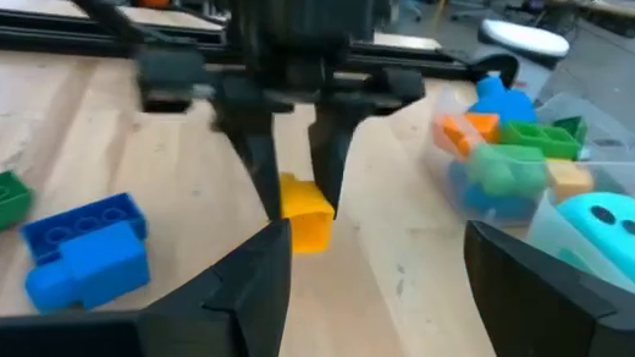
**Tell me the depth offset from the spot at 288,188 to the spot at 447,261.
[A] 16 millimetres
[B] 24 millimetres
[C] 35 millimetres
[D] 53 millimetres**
D

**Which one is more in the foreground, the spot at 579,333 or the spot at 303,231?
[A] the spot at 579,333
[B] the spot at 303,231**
A

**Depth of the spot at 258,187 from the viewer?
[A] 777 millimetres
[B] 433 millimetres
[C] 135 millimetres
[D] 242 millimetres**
D

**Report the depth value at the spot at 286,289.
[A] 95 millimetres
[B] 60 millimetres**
A

